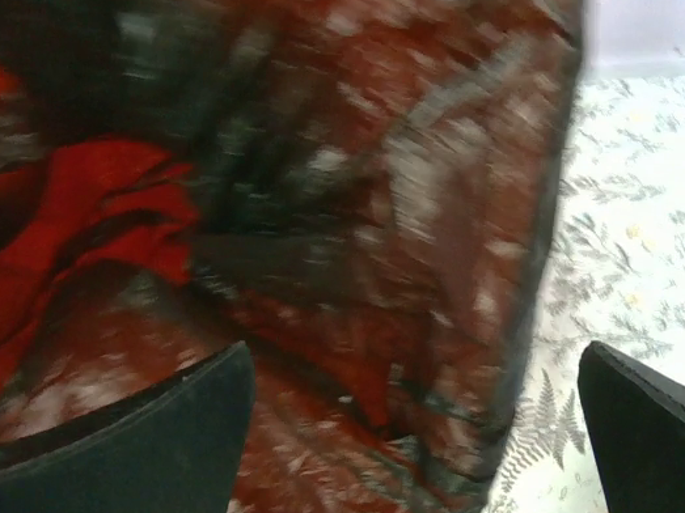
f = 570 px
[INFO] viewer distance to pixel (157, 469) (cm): 9.9
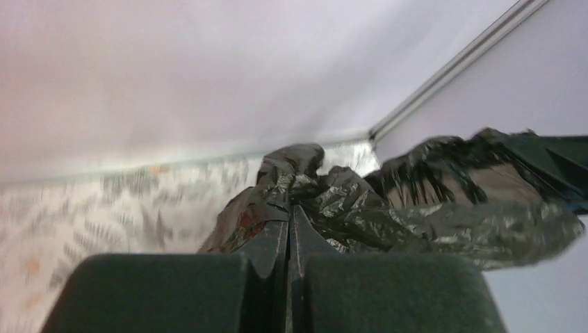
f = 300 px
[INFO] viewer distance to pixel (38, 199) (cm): 40.3
